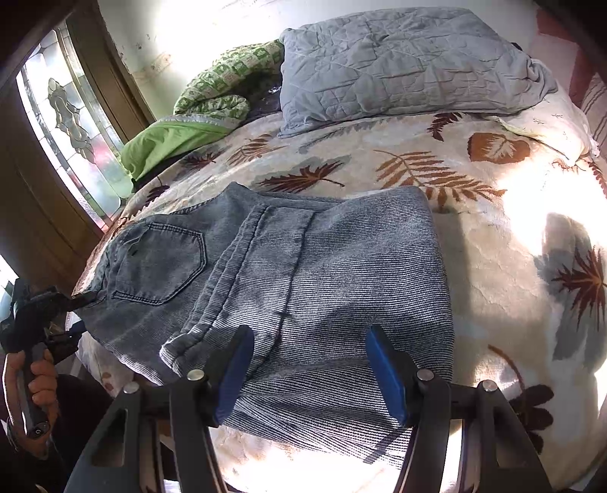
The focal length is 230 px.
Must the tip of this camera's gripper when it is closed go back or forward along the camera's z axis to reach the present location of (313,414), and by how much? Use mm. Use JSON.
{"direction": "back", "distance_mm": 30}

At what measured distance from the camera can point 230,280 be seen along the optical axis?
182 millimetres

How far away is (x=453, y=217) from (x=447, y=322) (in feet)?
0.375

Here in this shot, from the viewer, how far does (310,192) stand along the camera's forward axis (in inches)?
10.40

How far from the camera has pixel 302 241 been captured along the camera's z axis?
182mm

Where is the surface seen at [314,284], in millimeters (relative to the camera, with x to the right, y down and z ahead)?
(5, 12, 155)

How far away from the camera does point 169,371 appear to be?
140 mm

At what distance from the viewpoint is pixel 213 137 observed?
528mm

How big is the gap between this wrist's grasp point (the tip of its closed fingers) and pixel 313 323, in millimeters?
10

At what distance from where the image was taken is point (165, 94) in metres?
0.795

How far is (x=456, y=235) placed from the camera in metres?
0.164

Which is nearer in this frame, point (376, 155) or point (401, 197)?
point (401, 197)

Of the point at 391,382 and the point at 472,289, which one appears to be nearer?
the point at 391,382

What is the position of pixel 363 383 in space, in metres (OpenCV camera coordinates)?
(0.028, 0.058, 0.104)

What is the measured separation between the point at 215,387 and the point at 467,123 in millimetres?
495

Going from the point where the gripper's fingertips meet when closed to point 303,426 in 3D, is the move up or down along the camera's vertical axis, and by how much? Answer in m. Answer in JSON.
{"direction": "down", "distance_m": 0.044}

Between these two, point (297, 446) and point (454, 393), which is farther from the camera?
point (297, 446)

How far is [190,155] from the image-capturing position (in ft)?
1.695

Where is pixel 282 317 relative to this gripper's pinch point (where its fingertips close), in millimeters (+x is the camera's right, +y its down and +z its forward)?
(-17, -4, 18)

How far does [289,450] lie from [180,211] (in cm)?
32.7

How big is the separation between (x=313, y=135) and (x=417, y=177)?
264mm

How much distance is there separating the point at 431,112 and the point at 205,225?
44.7cm

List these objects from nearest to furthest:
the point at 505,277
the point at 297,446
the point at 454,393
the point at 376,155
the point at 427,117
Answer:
the point at 454,393 < the point at 297,446 < the point at 505,277 < the point at 376,155 < the point at 427,117

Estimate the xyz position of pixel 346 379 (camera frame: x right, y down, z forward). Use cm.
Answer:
(2.0, 5.7, 10.8)

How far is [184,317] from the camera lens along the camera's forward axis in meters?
0.182

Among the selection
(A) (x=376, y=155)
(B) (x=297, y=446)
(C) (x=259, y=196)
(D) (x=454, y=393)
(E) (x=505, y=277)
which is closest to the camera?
(D) (x=454, y=393)

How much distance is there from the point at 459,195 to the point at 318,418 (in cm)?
22.2
